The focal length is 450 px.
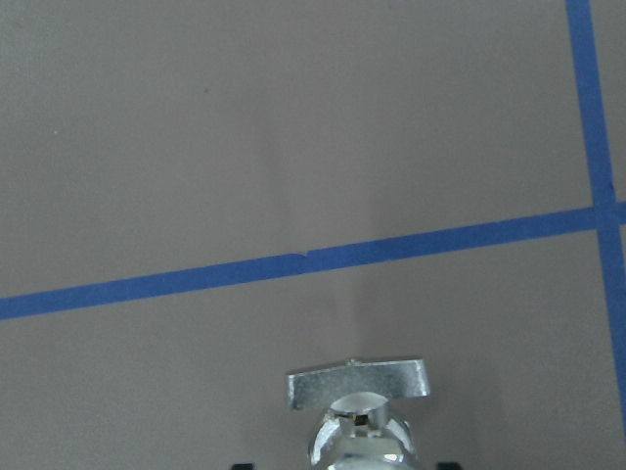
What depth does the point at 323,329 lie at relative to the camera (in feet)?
0.676

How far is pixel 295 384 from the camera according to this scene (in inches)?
6.81

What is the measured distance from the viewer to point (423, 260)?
0.204 m

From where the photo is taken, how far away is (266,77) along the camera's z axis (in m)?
0.203

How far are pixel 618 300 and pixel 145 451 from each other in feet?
0.733

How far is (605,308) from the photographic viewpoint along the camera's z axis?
7.94 inches

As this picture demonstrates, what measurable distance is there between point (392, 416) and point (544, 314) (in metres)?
0.086

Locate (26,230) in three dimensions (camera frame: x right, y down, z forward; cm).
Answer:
(-13.1, -0.3, 20.8)

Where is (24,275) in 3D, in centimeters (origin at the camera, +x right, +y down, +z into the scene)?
(-13.3, 1.8, 20.8)

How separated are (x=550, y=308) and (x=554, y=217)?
0.133 feet

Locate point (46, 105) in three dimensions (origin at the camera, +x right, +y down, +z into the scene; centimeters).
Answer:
(-12.1, -6.0, 20.6)

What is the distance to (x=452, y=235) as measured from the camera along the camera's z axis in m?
0.203

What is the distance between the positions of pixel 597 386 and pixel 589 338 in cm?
2.2

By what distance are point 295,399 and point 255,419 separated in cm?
4.5

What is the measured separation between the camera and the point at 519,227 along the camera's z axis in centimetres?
20.2

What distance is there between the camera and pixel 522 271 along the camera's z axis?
0.202 m

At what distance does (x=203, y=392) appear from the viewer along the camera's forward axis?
0.208 m

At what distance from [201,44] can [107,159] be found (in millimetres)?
67
